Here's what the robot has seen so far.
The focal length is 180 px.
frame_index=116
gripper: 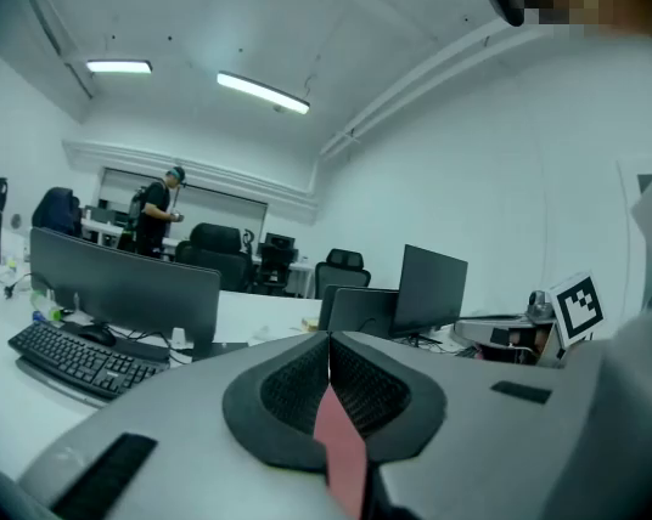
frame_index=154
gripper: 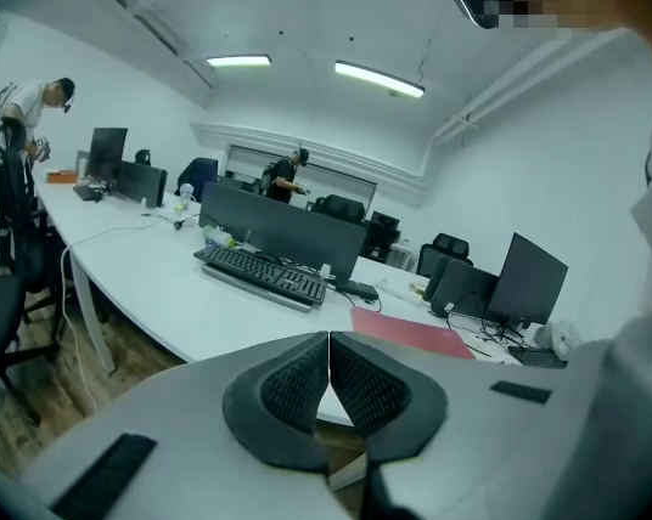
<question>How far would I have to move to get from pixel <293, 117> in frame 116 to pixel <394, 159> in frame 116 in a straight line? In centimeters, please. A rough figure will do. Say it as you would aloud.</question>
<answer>two hundred two centimetres</answer>
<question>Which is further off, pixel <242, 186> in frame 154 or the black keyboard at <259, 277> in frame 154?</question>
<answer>pixel <242, 186> in frame 154</answer>
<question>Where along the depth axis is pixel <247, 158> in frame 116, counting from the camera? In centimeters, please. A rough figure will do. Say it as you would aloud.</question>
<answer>two hundred eighty-nine centimetres</answer>
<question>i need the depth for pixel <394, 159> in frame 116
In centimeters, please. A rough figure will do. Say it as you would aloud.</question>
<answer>one hundred ninety-three centimetres</answer>
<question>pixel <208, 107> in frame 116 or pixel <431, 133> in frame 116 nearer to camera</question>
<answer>pixel <431, 133> in frame 116</answer>
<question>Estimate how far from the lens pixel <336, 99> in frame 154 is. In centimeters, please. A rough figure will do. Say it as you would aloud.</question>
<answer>two hundred eighty-three centimetres</answer>
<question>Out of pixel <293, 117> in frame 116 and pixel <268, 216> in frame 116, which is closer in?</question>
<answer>pixel <293, 117> in frame 116</answer>
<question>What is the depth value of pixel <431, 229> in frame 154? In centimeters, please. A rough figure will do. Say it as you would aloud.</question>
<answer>two hundred eighty-seven centimetres</answer>
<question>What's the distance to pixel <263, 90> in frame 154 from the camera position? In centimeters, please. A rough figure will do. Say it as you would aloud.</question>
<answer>two hundred ninety centimetres</answer>
